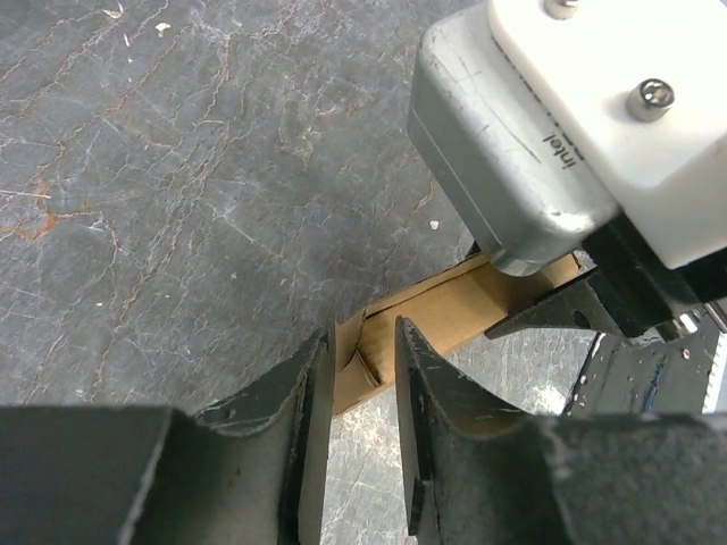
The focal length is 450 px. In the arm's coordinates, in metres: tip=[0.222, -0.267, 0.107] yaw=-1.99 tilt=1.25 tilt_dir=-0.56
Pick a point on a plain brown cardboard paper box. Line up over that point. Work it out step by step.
Plain brown cardboard paper box: at (452, 305)
Spot straight below the gripper: (363, 331)
Error right in the picture ≈ 0.044 m
Error up in the picture ≈ 0.017 m
Picture right, in the arm's axes = (cos(yaw), sin(yaw)) = (cos(-1.99), sin(-1.99)) = (-0.407, -0.913)
Picture up, in the arm's axes = (-sin(yaw), cos(yaw)) = (0.913, -0.407)
Move = error right * picture right + error up * picture up = 0.044 * (-0.407, -0.913) + 0.017 * (0.913, -0.407) = (-0.002, -0.047) m
New position = tip + move = (0.222, -0.267) + (-0.002, -0.047) = (0.220, -0.314) m
Distance to move = sqrt((-0.002)^2 + (-0.047)^2) = 0.047 m
Lined up before the move (within 0.02 m)? 0.047 >= 0.02, so no
